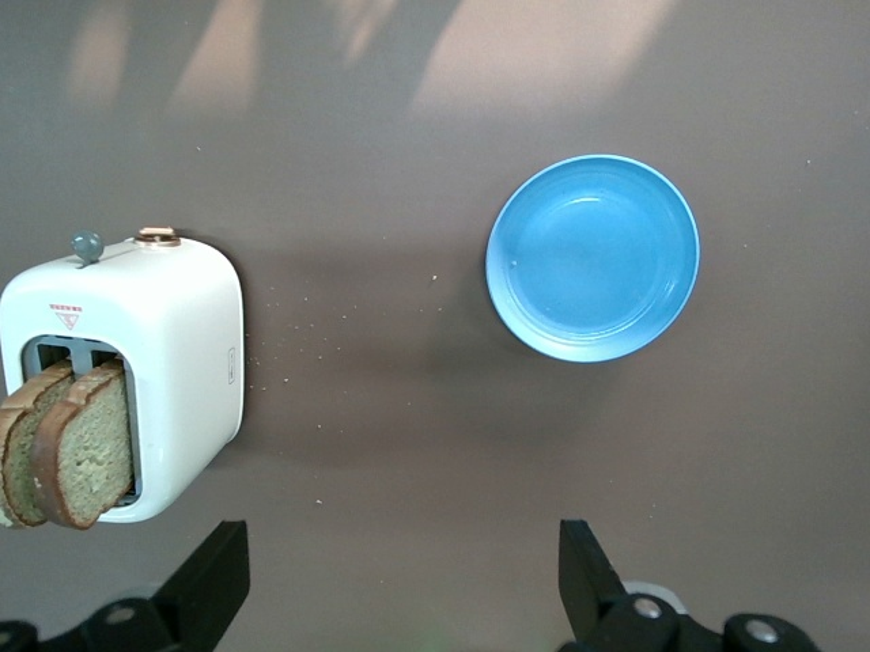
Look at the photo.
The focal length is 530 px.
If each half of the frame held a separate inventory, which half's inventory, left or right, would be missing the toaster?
right
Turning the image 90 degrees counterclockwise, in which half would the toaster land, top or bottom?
bottom
